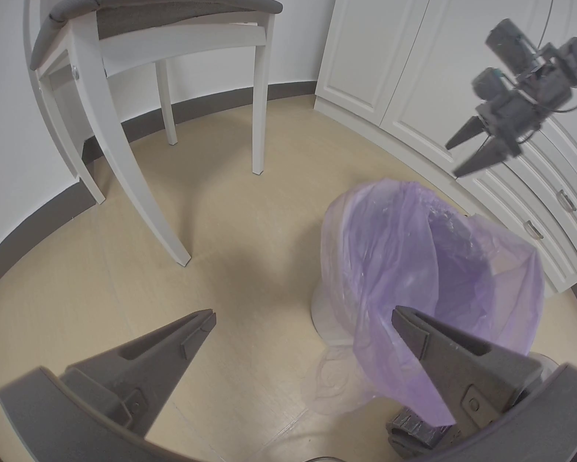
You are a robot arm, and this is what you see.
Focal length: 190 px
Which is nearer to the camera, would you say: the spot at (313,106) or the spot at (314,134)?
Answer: spot at (314,134)
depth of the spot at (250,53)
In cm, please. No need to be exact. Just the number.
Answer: 66
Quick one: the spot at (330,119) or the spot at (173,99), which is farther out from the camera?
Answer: spot at (330,119)
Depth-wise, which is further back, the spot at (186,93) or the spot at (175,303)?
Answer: spot at (186,93)
